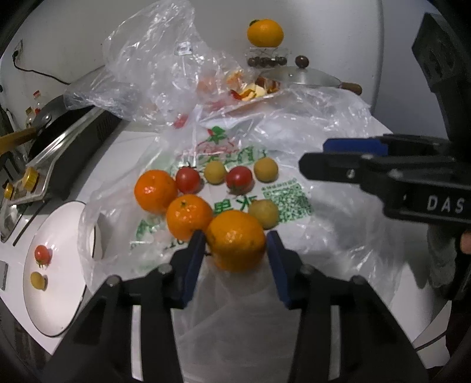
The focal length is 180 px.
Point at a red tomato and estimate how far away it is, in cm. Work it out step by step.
Position in the image: (239, 180)
Edges: (236, 166), (242, 194)
Size in pixels = √((242 − 236)² + (194 − 166)²) = 29 px
Physical size ≈ 2.8 cm
Depth = focal length × physical size ÷ size in pixels = 180 × 2.8 ÷ 29 = 17.4 cm
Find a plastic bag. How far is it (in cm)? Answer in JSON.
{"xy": [234, 333], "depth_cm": 9.7}
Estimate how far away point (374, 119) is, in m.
0.292
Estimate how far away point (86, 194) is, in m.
0.222
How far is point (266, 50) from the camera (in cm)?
37.1
